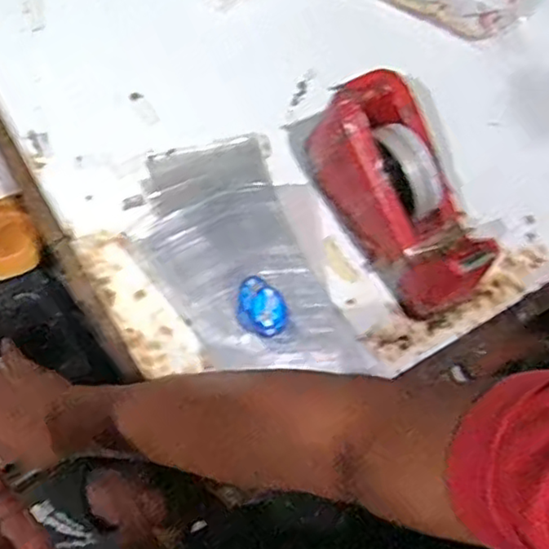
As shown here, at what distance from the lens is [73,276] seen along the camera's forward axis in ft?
1.874

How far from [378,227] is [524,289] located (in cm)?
16.1

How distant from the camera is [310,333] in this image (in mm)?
590

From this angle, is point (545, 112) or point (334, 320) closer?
point (334, 320)

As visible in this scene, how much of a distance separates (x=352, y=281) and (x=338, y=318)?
0.040 meters

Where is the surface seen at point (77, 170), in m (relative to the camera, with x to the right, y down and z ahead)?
(-0.186, -0.098, 0.610)

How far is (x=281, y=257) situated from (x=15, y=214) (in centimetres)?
27.4

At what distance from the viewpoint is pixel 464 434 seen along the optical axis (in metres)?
0.315

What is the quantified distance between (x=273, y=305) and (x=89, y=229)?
18.3cm

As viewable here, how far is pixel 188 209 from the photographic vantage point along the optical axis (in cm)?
61.3

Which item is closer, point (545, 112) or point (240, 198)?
point (240, 198)

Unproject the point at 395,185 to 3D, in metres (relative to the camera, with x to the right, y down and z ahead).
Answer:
(0.100, -0.074, 0.556)

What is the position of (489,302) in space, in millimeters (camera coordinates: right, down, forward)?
(201, 26, 628)

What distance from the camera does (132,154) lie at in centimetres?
63.0

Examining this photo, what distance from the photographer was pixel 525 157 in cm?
74.2

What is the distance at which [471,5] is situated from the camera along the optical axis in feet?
2.273

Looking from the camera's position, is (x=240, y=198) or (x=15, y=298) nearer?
(x=240, y=198)

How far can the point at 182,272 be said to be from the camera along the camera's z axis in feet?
1.956

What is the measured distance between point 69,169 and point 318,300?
264 mm

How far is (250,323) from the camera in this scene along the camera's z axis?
58.7cm

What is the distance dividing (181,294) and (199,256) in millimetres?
39
